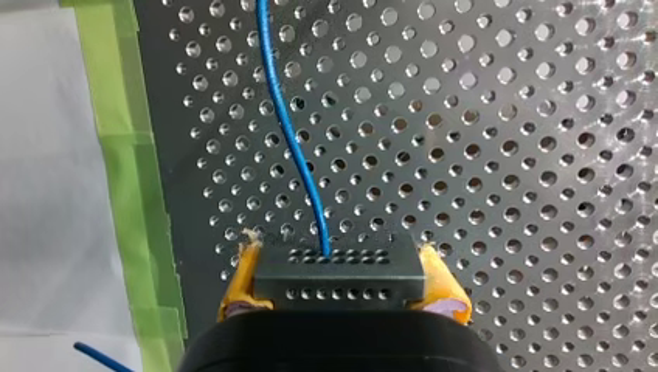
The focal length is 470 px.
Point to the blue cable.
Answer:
(290, 132)

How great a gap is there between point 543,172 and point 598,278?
73mm

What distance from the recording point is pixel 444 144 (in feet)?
0.902

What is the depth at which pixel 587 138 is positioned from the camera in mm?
265

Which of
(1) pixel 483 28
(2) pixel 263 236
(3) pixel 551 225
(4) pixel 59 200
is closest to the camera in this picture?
(1) pixel 483 28

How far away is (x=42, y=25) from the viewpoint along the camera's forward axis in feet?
0.987

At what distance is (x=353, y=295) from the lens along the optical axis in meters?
0.110

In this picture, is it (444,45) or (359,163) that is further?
(359,163)

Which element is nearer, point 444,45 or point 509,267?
point 444,45

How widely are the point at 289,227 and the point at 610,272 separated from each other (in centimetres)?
19.7

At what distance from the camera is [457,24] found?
0.840ft

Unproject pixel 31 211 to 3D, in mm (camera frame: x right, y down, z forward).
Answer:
(-223, 9, 350)

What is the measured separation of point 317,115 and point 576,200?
16.0cm

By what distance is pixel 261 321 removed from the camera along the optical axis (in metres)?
0.083

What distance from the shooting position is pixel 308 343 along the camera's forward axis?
0.078m

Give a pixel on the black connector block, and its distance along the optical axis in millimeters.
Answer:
[337, 262], 114 millimeters

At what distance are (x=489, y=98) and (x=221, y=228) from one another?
189mm

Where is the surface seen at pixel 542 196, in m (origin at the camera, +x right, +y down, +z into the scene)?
(0.123, -0.002, 0.273)

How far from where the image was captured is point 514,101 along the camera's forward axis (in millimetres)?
262
